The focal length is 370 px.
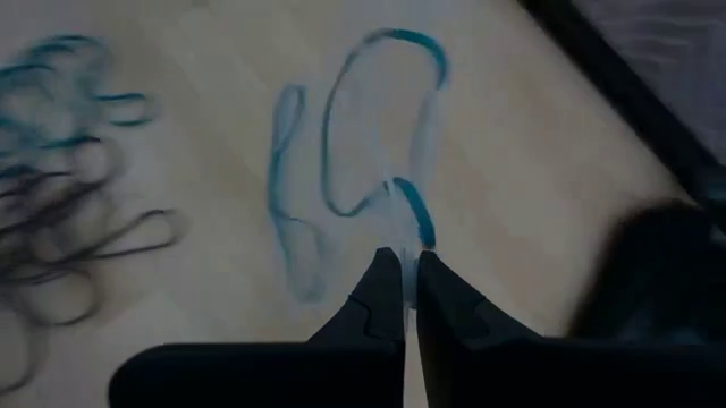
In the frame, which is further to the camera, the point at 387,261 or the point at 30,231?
the point at 30,231

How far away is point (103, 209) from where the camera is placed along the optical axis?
228 mm

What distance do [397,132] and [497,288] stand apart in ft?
0.420

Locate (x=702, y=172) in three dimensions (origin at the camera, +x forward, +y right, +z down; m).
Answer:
(0.268, 0.247, -0.024)

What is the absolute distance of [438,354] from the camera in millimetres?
70

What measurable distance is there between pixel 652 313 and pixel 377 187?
0.197m

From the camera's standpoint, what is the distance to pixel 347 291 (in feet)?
0.770

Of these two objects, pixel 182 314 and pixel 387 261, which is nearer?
pixel 387 261

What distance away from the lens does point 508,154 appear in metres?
0.271

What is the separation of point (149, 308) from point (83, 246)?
0.184 feet

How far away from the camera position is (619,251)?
0.829 ft

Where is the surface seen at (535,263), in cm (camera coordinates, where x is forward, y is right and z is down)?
(25.4, 11.8, 4.0)

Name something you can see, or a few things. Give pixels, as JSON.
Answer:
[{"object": "thin blue-teal rubber bands", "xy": [390, 125]}]

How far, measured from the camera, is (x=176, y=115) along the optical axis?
0.811 feet

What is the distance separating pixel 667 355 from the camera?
0.034 m

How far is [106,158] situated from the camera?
0.235 metres

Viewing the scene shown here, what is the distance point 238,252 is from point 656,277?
274mm

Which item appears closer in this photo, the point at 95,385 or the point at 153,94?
the point at 95,385
